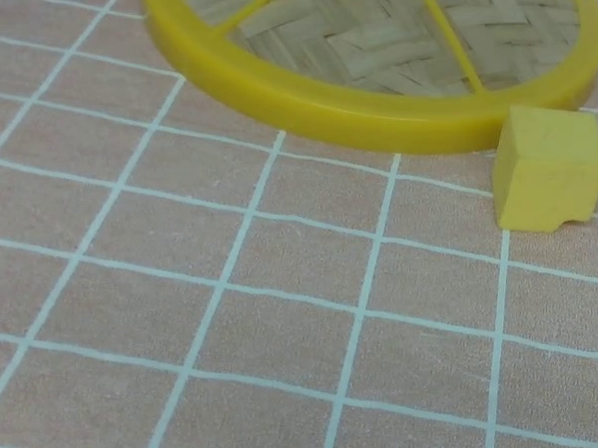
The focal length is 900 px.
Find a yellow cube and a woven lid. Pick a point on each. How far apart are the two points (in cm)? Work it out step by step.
Yellow cube: at (553, 161), depth ≈ 32.8 cm
Woven lid: at (335, 19), depth ≈ 38.4 cm
Gap in the image plane ≈ 11.0 cm
Depth gap = 38.4 - 32.8 = 5.6 cm
Distance = sqrt(gap in the image plane^2 + depth gap^2) = sqrt(11.0^2 + 5.6^2) = 12.3 cm
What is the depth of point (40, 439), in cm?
24.8
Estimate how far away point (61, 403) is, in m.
0.26
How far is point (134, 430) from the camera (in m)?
0.26
